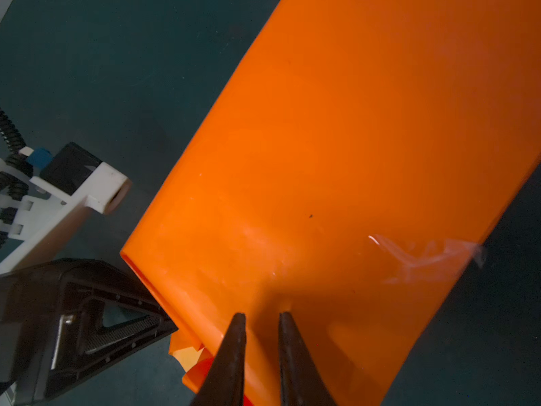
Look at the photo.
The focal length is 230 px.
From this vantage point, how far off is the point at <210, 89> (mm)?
228 millimeters
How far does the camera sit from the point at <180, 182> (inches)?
4.9 inches
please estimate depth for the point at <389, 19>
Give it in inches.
4.5 inches
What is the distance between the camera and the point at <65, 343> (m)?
0.124 meters
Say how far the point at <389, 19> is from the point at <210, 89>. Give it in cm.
16.7 centimeters
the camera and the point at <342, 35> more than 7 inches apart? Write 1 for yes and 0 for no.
0
